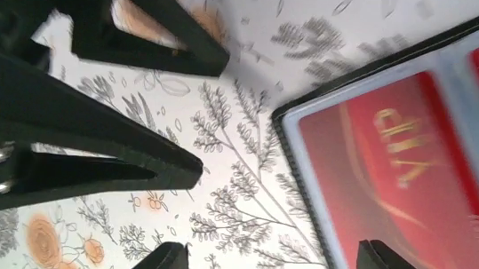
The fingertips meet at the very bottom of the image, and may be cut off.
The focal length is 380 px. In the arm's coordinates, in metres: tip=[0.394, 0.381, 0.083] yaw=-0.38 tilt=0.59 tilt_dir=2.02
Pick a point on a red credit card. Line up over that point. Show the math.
Red credit card: at (402, 194)
Spot straight below the gripper: (346, 203)
Gap right in the image ≈ 0.021 m
Gap up in the image ≈ 0.005 m
Image right, in the arm's axes = (cos(yaw), sin(yaw)) = (cos(-0.38), sin(-0.38)) = (0.929, -0.371)
Image up, in the arm's axes = (-sin(yaw), cos(yaw)) = (0.371, 0.929)
Move = gap right × image right + gap up × image up = 0.021 × (0.929, -0.371) + 0.005 × (0.371, 0.929) = (0.021, -0.003) m
Target = tip + move = (0.394, 0.381) + (0.021, -0.003) = (0.415, 0.378) m
Length of the move = √(0.021² + (-0.003)²) = 0.021 m
Lined up already (within 0.02 m)? 0.021 ≥ 0.02, so no
